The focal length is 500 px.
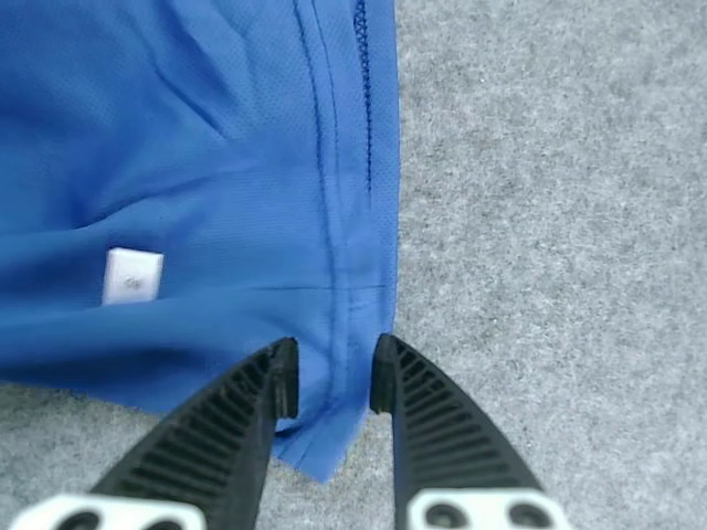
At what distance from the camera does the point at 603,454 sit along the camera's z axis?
17.7 centimetres

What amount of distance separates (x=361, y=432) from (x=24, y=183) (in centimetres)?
13.4

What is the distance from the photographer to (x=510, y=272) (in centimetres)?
18.0

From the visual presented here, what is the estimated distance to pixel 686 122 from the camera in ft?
0.623

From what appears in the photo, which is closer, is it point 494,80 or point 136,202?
point 136,202

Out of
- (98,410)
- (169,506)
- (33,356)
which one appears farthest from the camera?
(98,410)

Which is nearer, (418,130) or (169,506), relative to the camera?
(169,506)

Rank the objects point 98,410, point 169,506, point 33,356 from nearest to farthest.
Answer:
point 169,506 → point 33,356 → point 98,410

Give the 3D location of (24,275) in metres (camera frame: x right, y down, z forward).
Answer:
(-0.095, 0.005, 0.150)

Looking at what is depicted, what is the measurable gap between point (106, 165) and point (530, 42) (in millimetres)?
156

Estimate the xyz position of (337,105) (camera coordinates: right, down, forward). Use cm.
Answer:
(-0.3, -4.9, 16.2)

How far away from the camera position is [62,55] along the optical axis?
15.5 centimetres

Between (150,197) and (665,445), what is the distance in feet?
0.642

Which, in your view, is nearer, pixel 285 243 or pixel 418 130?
pixel 285 243

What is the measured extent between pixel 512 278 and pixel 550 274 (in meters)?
0.014

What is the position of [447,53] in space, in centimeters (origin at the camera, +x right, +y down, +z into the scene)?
(3.8, -7.6, 18.6)

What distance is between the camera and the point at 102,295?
15.4 cm

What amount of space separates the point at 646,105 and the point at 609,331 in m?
0.086

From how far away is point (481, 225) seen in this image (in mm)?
181

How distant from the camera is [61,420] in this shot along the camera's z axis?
16.7 cm

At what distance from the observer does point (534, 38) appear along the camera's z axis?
0.188 metres

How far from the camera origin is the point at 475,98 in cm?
18.5

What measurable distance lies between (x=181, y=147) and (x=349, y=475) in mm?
121
